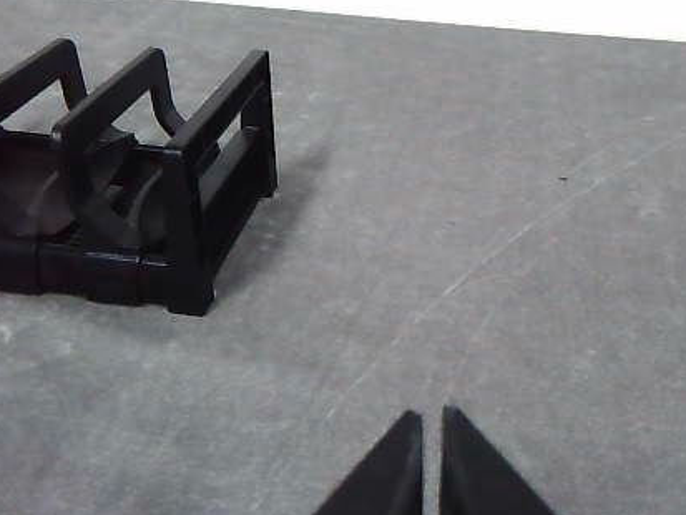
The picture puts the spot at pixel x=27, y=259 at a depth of 0.337 m.
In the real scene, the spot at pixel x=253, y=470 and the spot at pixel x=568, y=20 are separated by 0.552 m, point to point.
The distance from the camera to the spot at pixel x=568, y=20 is 0.669 m.
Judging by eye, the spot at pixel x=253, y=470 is 0.262 m from the camera.
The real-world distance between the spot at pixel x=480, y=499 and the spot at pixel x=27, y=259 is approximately 0.291 m.
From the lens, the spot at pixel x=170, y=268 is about 0.327 m away.
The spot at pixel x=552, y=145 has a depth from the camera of 0.478 m.
